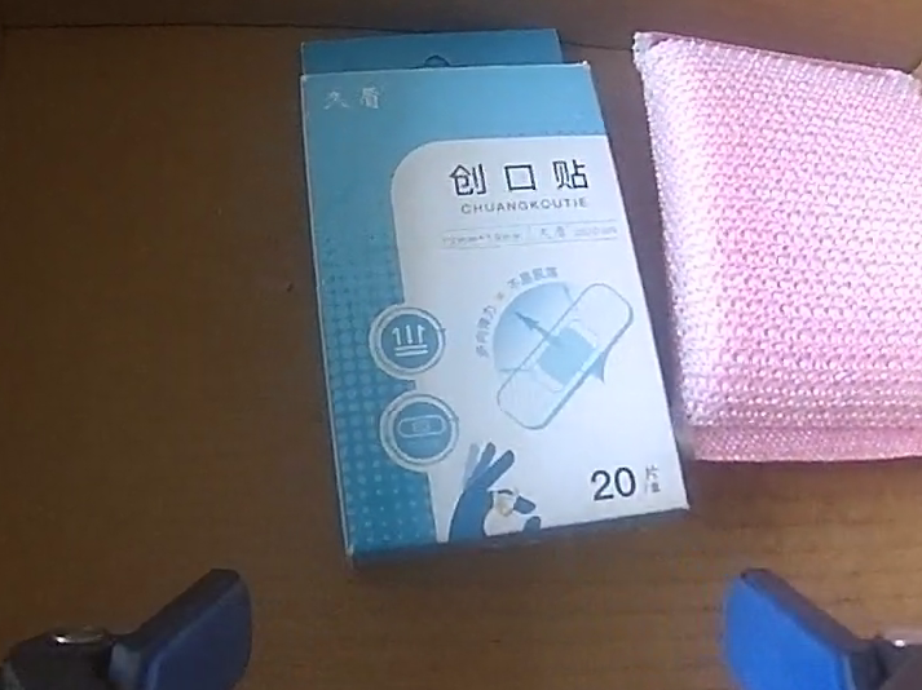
1. in this photo, which way does the pink sponge have to slide to end up at the blue plaster pack: right or left?
left
2. Hey, quick question: would the blue plaster pack be narrow enough for the gripper if the fingers open to 15 cm?
yes
3. Picture-wise, does getting the blue plaster pack to the pink sponge require moving it down or up?
up
